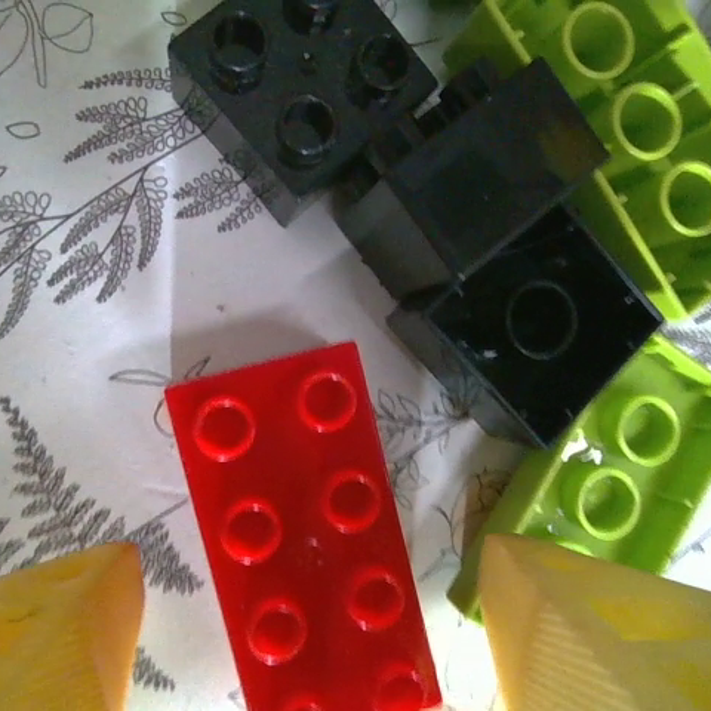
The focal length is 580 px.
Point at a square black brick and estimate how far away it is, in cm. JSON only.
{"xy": [292, 82], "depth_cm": 8.9}
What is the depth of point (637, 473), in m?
0.113
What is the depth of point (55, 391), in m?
0.104
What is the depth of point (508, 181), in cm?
8.4
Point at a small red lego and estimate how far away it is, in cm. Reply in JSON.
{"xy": [276, 437], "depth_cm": 8.9}
